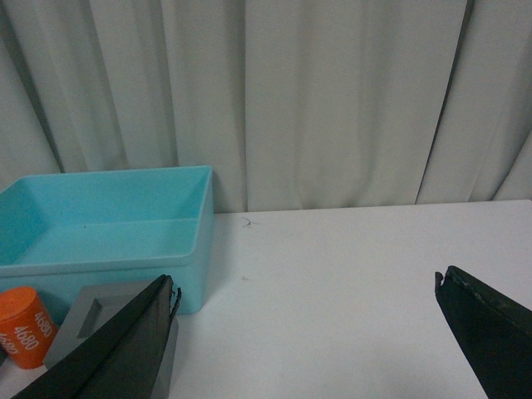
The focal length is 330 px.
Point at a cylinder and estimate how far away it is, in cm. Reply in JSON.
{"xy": [25, 327], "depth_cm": 33.2}
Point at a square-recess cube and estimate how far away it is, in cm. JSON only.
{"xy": [92, 312], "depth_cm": 32.7}
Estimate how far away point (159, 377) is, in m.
0.308
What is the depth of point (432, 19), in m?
0.437
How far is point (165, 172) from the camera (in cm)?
55.3
